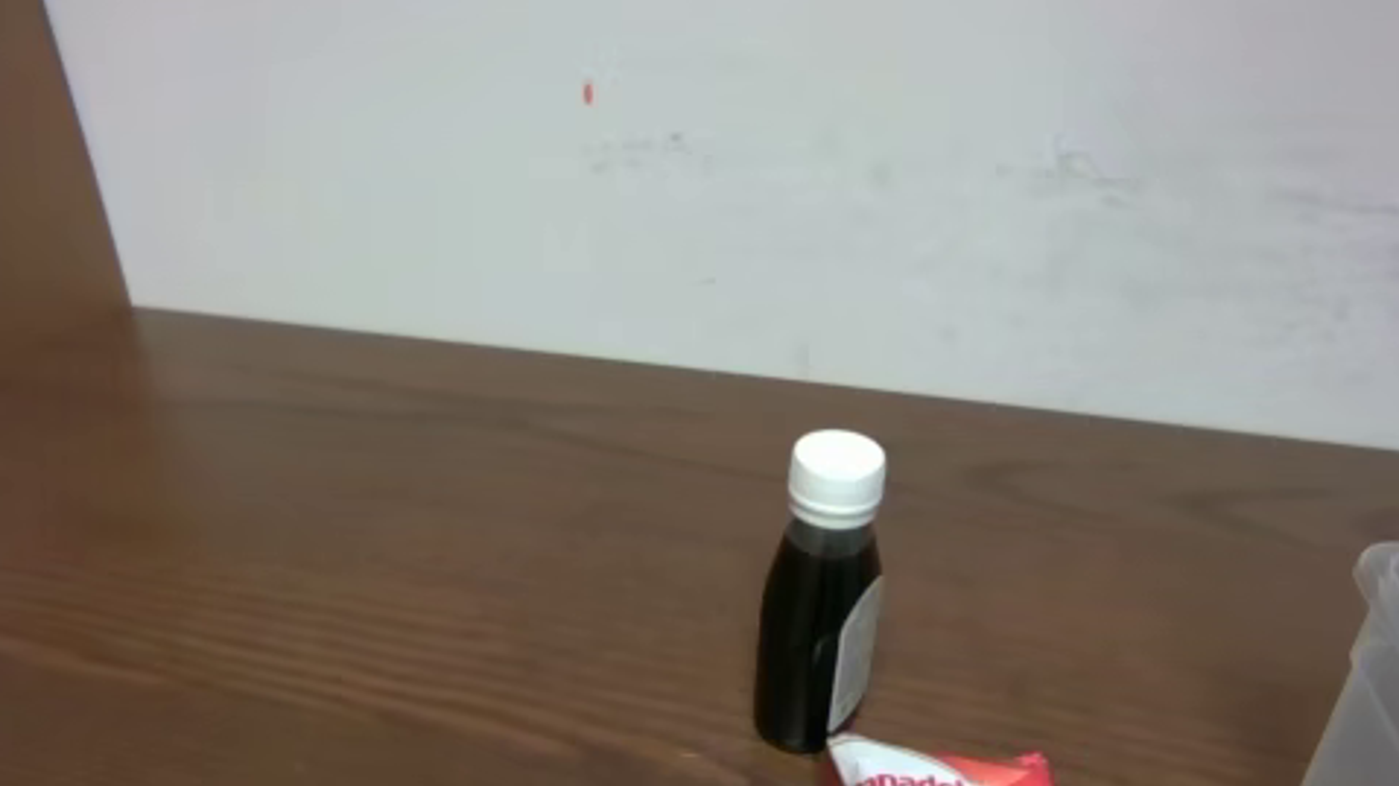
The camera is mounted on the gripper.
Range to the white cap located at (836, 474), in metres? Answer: 0.292 metres
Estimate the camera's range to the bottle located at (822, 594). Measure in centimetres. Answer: 31.0 centimetres
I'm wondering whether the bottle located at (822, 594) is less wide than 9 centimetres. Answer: yes
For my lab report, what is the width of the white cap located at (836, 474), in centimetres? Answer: 2.9 centimetres
